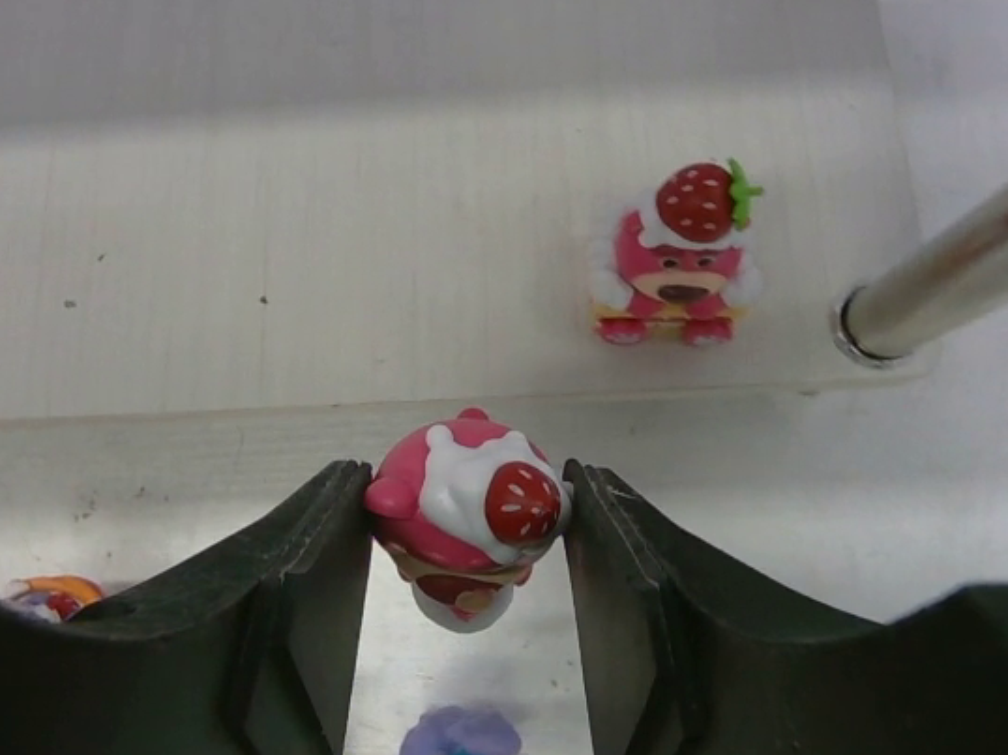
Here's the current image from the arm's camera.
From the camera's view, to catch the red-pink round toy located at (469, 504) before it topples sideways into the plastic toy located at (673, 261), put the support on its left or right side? right
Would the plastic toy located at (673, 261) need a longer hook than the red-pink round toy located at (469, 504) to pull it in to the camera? yes
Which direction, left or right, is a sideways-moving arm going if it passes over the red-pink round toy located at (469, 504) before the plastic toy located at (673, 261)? right
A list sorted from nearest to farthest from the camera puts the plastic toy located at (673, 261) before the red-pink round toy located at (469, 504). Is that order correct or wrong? wrong
